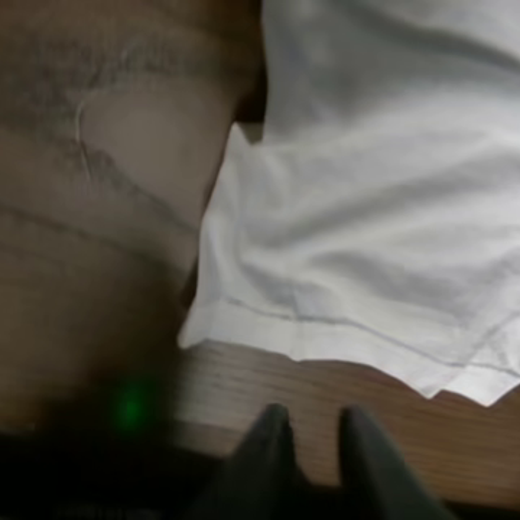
Q1. Along the tool's pointing axis, how far past the tip is the white cloth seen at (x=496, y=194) in centimeters? Round it. Return JSON.
A1. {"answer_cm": 10}

Q2. For alignment with the white cloth, is a left correction of the hand required? Return JSON.
A2. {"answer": false}

